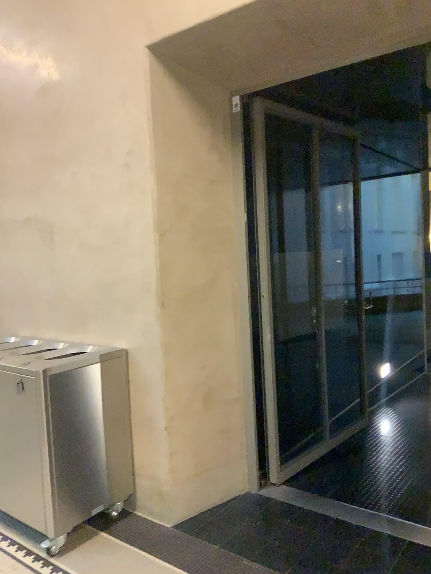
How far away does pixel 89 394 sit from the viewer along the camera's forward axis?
2.64 m

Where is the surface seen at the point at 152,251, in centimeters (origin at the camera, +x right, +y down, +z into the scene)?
(-34, -16, 262)

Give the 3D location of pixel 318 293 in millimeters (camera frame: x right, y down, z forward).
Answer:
(779, 97, 3564)

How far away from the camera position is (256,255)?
3.07 m

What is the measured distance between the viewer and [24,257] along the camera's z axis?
343cm

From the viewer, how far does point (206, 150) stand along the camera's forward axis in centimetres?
287

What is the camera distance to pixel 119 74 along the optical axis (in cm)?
272

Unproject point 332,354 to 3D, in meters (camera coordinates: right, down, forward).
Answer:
(0.95, 0.59, 3.84)

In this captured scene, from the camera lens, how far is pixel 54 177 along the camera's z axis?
3.15 meters

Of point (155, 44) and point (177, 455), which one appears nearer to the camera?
point (155, 44)

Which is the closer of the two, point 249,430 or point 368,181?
point 249,430

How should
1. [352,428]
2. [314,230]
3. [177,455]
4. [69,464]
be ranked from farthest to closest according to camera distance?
[352,428]
[314,230]
[177,455]
[69,464]

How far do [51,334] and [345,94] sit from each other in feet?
9.20

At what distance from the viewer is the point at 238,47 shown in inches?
97.2

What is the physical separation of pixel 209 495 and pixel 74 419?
987 millimetres

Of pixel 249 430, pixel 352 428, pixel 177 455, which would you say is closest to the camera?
pixel 177 455

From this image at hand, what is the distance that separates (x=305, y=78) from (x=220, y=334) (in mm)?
1721

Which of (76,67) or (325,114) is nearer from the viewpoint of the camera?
(76,67)

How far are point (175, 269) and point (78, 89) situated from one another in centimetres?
128

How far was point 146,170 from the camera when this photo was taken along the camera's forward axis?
2.62 m

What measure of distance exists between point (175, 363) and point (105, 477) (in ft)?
2.68

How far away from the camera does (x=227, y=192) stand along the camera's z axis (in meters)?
2.97

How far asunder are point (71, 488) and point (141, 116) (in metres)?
2.04
